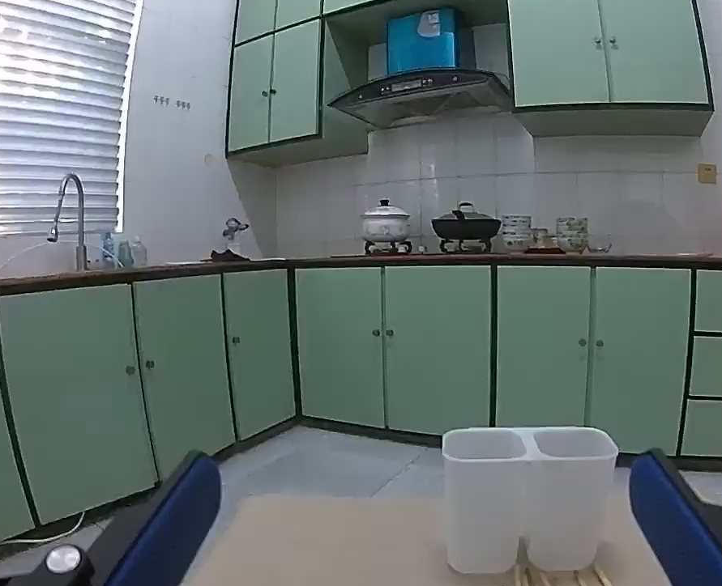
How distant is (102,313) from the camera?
140.1 cm

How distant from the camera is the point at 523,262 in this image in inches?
68.14

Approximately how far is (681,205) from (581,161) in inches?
20.05

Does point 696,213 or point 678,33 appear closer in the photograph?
point 678,33

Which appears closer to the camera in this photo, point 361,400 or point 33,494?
point 33,494

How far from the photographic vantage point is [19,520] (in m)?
1.097

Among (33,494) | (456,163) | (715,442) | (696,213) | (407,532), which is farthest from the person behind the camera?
(456,163)

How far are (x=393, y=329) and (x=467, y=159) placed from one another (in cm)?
96.5

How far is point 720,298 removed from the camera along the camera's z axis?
1.365 meters

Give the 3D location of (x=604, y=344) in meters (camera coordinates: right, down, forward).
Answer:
(0.851, 0.177, 1.595)

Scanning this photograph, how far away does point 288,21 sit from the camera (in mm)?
2322

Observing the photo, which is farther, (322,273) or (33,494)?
(322,273)

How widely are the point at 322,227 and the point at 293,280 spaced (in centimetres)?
65.0

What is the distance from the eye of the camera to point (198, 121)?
2.415 m

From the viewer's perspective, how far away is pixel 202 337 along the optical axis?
5.886 feet

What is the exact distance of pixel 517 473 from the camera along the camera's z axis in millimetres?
370

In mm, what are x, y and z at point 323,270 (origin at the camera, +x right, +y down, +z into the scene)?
(-164, -98, 2186)

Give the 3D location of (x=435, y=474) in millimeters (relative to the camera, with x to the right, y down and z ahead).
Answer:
(261, 661, 1715)

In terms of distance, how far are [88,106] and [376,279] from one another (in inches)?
59.14

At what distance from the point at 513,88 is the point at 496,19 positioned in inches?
27.03

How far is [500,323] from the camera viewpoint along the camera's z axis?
1794 mm

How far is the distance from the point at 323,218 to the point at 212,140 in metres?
0.777

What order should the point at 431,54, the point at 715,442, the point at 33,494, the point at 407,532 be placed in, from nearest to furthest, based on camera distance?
the point at 407,532, the point at 33,494, the point at 715,442, the point at 431,54
